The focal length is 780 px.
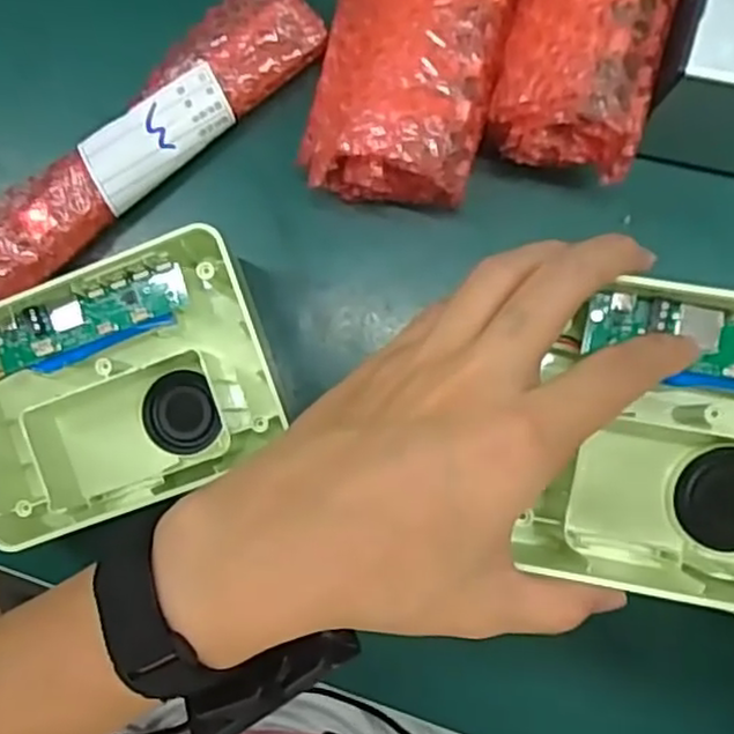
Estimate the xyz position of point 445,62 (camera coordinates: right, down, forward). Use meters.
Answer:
(0.029, -0.116, 0.318)

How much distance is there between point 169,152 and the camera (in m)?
0.36

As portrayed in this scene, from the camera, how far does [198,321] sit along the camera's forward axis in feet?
1.21

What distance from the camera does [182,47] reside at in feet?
1.17

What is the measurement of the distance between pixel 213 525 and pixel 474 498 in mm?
81

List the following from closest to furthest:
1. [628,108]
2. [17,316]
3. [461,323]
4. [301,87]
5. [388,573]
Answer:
1. [388,573]
2. [461,323]
3. [628,108]
4. [17,316]
5. [301,87]

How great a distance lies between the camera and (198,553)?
0.24 meters

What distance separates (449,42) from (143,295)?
160 mm

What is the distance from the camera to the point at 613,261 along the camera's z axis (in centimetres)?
26.4

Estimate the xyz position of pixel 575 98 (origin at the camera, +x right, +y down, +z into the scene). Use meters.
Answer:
(0.073, -0.095, 0.299)

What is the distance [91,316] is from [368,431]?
0.536 ft

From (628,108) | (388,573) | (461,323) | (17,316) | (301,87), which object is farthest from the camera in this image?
(301,87)

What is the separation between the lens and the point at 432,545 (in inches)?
9.20

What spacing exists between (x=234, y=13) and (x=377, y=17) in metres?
0.07

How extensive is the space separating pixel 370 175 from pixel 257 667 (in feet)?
0.66

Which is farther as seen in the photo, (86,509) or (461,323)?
(86,509)

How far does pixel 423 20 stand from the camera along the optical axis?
319 mm

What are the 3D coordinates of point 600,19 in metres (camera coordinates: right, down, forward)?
(0.080, -0.121, 0.298)

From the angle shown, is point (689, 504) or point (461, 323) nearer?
point (461, 323)

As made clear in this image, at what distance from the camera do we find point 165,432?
0.36 metres

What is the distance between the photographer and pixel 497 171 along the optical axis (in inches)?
14.67

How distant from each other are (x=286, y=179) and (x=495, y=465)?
0.657 feet
